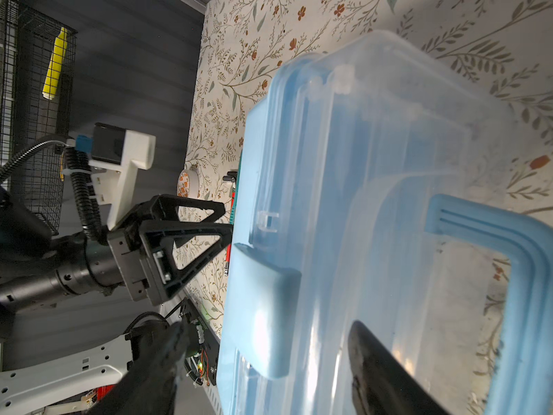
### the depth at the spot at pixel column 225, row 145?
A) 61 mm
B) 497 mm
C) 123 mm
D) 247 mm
B

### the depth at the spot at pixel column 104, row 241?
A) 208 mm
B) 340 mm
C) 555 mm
A

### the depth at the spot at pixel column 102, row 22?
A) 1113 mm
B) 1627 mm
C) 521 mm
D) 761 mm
C

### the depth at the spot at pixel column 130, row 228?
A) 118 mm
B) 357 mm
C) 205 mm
C

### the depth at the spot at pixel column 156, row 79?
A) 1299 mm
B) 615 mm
B

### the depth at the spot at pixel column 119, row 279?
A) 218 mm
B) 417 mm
A

